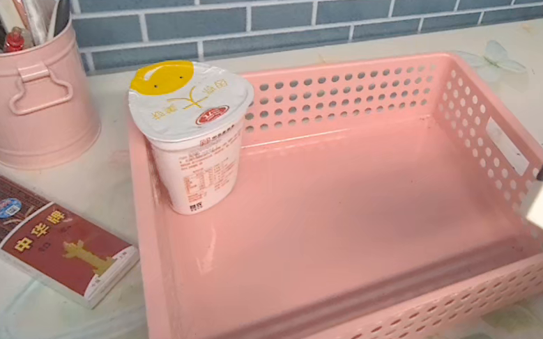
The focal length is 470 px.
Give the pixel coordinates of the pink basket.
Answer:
(348, 323)

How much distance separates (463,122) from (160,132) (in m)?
0.30

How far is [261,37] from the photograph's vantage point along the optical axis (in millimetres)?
632

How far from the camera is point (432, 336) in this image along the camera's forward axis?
361mm

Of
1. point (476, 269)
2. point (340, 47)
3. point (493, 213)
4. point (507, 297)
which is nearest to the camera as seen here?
point (507, 297)

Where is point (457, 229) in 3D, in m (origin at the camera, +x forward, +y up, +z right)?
(0.422, -0.055, 0.177)

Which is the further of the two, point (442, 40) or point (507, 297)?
point (442, 40)

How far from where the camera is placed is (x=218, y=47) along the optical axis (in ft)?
2.06

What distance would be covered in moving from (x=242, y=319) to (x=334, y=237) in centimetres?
9.9

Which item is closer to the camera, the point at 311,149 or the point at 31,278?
the point at 31,278

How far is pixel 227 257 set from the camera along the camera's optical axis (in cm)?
41.2

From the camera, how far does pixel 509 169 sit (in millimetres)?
407

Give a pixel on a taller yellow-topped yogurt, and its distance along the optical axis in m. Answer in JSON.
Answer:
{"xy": [192, 136], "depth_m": 0.363}

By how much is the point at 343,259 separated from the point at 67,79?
27.5cm

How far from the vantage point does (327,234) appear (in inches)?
16.65

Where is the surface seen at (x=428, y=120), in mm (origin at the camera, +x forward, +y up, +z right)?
(521, 53, 185)

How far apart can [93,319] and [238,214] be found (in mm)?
128

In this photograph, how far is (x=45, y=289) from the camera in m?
0.40

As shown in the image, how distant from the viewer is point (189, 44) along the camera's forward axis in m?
0.61
